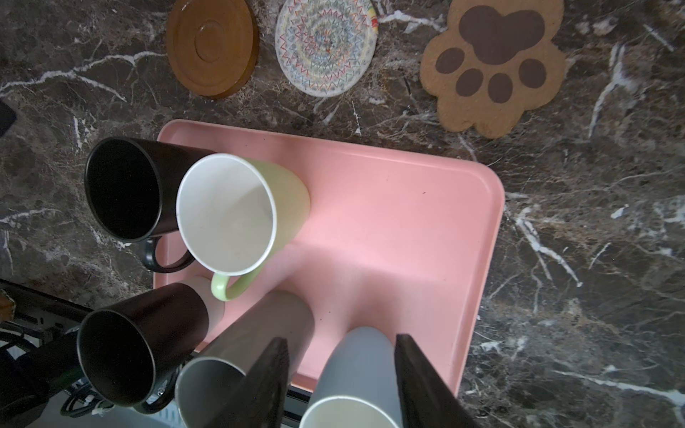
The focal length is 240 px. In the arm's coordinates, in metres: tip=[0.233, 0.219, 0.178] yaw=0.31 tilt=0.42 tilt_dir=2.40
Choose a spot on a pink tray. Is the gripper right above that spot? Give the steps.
Pink tray: pixel (384, 262)
Going straight down, the gripper lands at: (376, 246)
Offset right in the image ≈ 0.008 m
Offset up in the image ≈ -0.015 m
Image right, in the arm's axes = (cos(yaw), sin(yaw)) = (cos(0.31), sin(0.31)) = (0.952, 0.305)
Image up, in the arm's axes = (-sin(yaw), cos(yaw)) = (-0.305, 0.952)
Move = offset right × image right + offset up × image up = 0.008 × (0.952, 0.305) + (-0.015) × (-0.305, 0.952) = (0.012, -0.012) m
Target = tip + move = (0.233, 0.219) + (0.012, -0.012) = (0.245, 0.207) m
Distance to move = √(0.012² + (-0.012)²) = 0.017 m
Lined up (within 0.02 m)? 0.017 < 0.02, so yes
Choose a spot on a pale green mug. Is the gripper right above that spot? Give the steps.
Pale green mug: pixel (232, 197)
Going straight down, the gripper lands at: (376, 246)
Offset right in the image ≈ -0.126 m
Offset up in the image ≈ 0.051 m
Image right, in the arm's axes = (cos(yaw), sin(yaw)) = (cos(0.31), sin(0.31)) = (0.952, 0.305)
Image up, in the arm's axes = (-sin(yaw), cos(yaw)) = (-0.305, 0.952)
Move = offset right × image right + offset up × image up = -0.126 × (0.952, 0.305) + 0.051 × (-0.305, 0.952) = (-0.136, 0.010) m
Target = tip + move = (0.233, 0.219) + (-0.136, 0.010) = (0.097, 0.229) m
Distance to move = √((-0.136)² + 0.010²) = 0.136 m
Lined up (within 0.02 m)? 0.136 ≥ 0.02, so no
